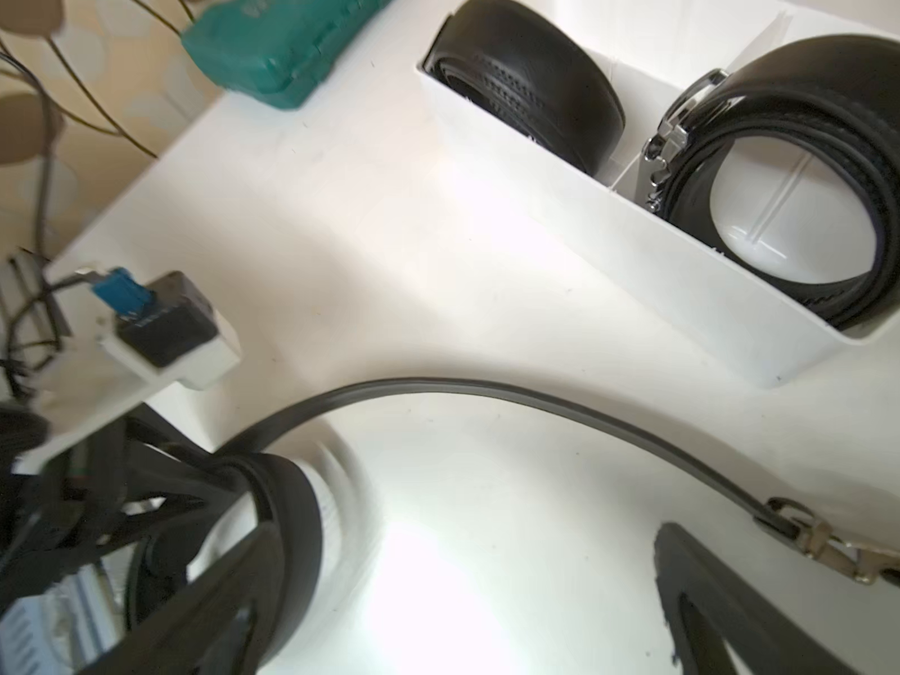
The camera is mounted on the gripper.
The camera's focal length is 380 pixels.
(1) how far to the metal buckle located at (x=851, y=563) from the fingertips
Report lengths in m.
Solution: 0.21 m
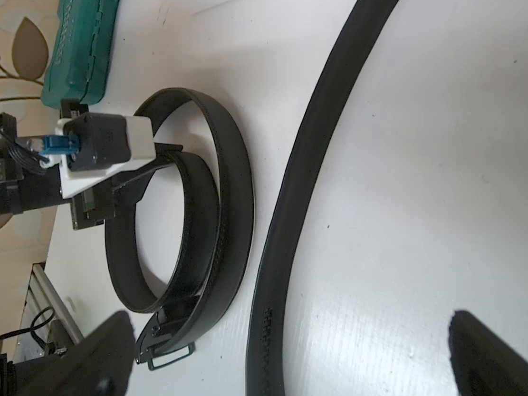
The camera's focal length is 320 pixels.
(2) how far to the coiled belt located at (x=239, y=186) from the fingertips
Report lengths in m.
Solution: 0.17 m
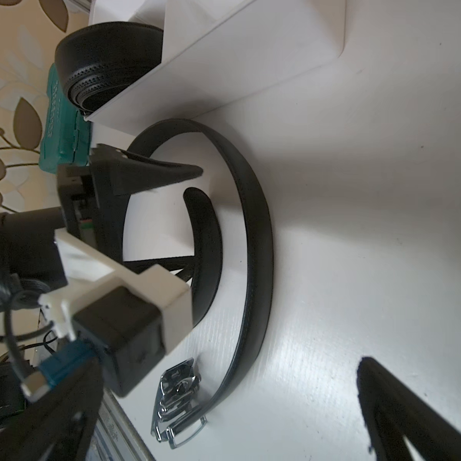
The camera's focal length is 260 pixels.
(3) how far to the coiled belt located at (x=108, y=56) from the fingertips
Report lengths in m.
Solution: 0.30 m
